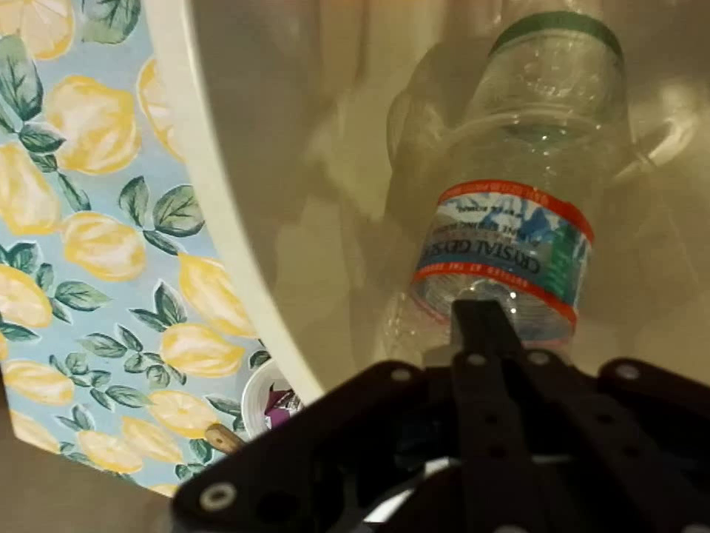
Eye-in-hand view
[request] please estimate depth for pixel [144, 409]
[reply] 23 inches.
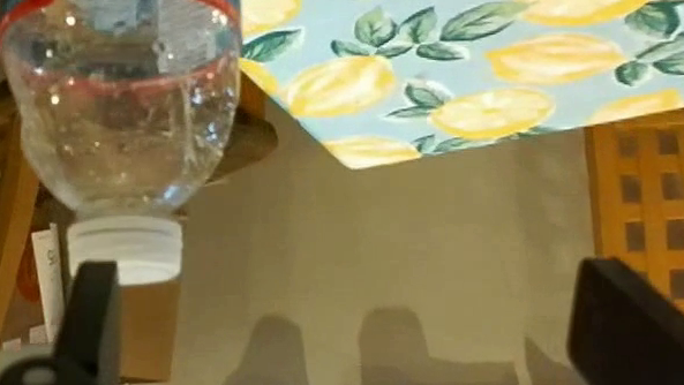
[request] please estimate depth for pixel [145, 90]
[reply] 8 inches.
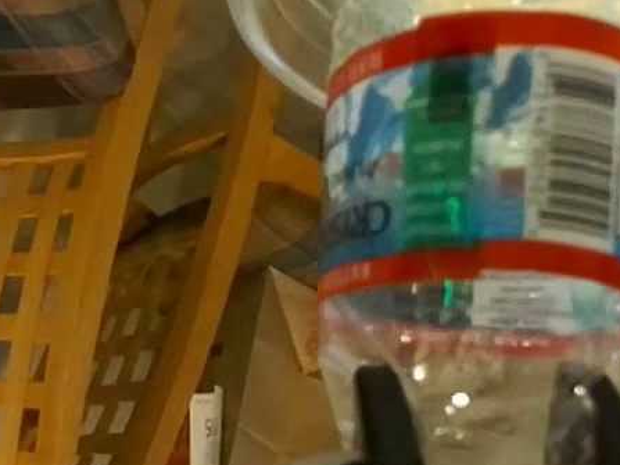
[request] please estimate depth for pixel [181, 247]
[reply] 48 inches.
